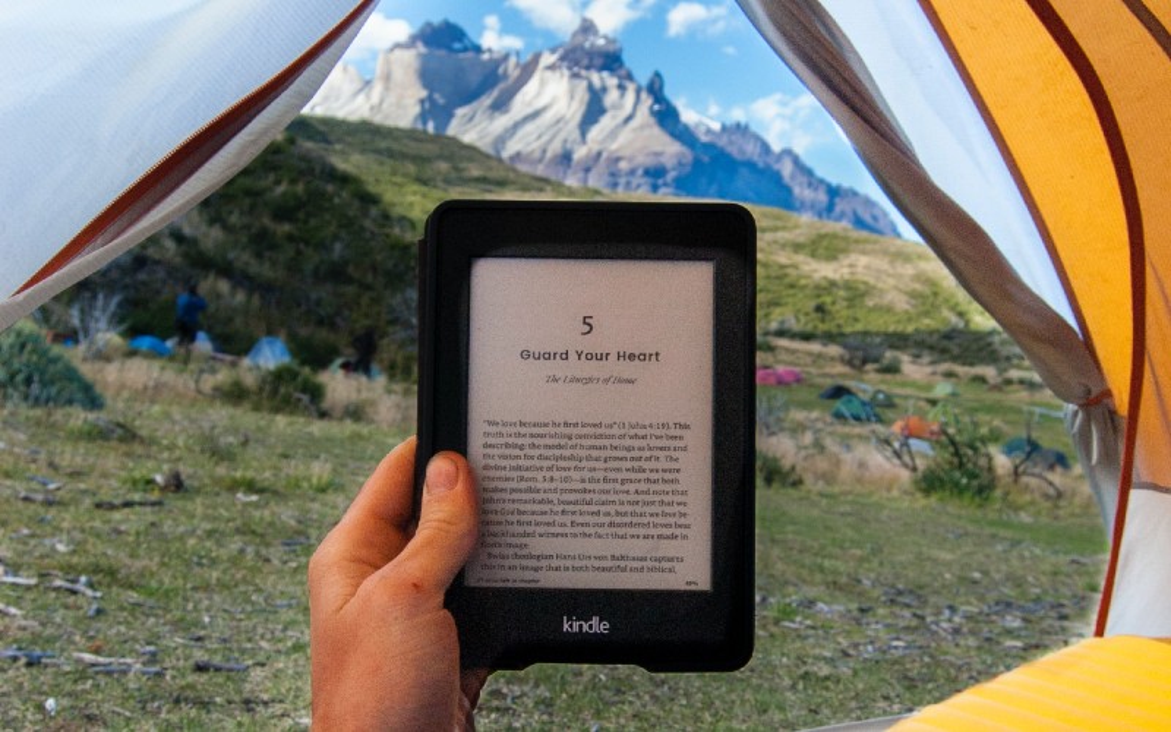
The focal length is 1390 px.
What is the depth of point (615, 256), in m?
0.518
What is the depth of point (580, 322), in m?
0.514
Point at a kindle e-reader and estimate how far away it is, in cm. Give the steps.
Pixel: (596, 425)
Edges: (570, 205), (622, 662)
Apparent span = √((622 − 570)² + (662 − 205)²) = 460 px
Real span ≈ 17.0 cm
Depth = focal length × real span ÷ apparent span = 1390 × 17.0 ÷ 460 = 51.4 cm
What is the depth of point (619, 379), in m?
0.509
